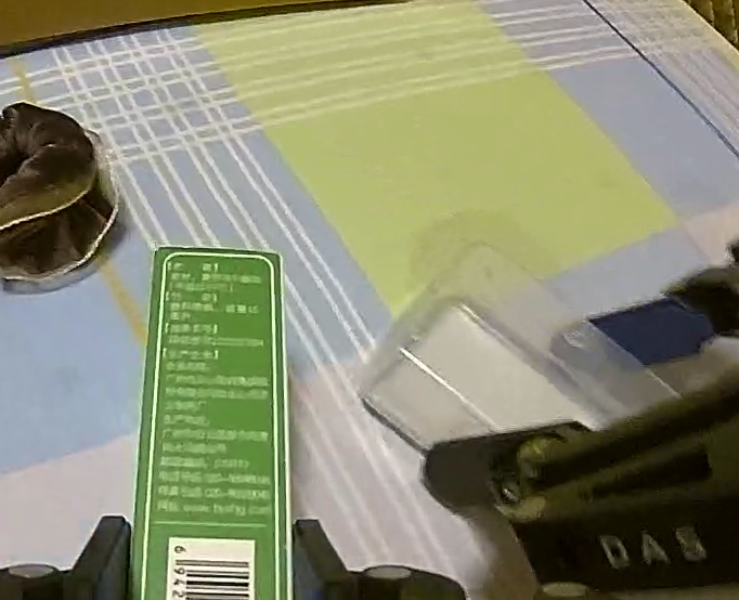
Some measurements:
Where along the depth axis is point (668,79), counting from the camera?

Roughly 391mm.

Determine whether the checked worktop located at (464,142) or the green carton located at (209,478) is closer to the camera.

The green carton is closest.

please estimate depth for point (684,329)

It's about 224mm away.

Quick one: point (248,29) or point (237,421), which is farther out from the camera?

I think point (248,29).

Work out how far the checked worktop located at (464,142) is from point (684,329).

It comes to 129mm.

Measured from the camera, is point (612,307) farther than point (4,461)?

yes

How far does the green carton located at (209,478) sit from point (668,79)?

About 343mm.

